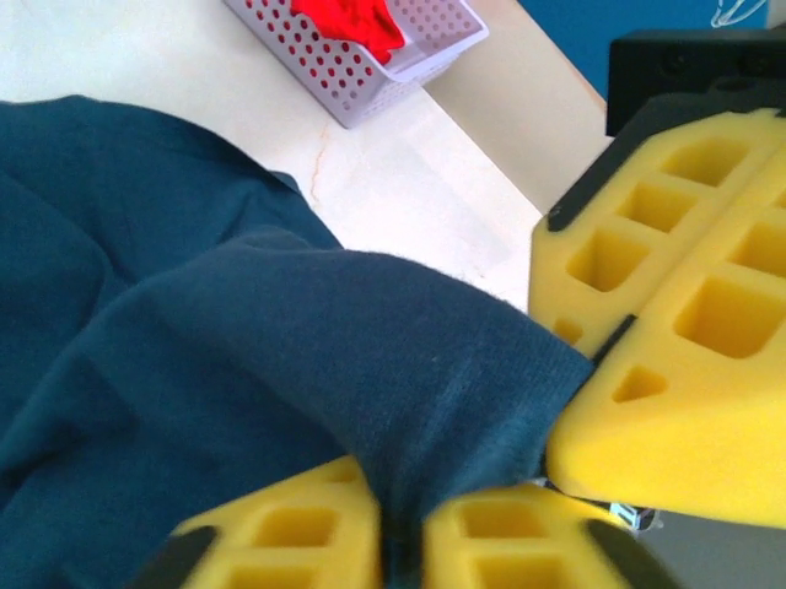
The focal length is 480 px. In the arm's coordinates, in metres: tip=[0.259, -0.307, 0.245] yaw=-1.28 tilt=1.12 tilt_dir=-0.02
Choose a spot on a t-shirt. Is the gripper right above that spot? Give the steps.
T-shirt: pixel (307, 356)
Spot straight below the gripper: (401, 473)
Gap right in the image ≈ -0.027 m
Gap up in the image ≈ 0.012 m
Image right, in the arm's axes = (cos(yaw), sin(yaw)) = (cos(-1.28), sin(-1.28)) = (0.287, -0.958)
Image up, in the arm's axes = (-sin(yaw), cos(yaw)) = (0.958, 0.287)
Move = gap right · image right + gap up · image up = -0.027 · (0.287, -0.958) + 0.012 · (0.958, 0.287) = (0.004, 0.029) m
New position = tip + move = (0.259, -0.307) + (0.004, 0.029) = (0.263, -0.278) m
Distance to move = √(0.004² + 0.029²) = 0.029 m
Lined up (within 0.02 m)? 0.029 ≥ 0.02, so no
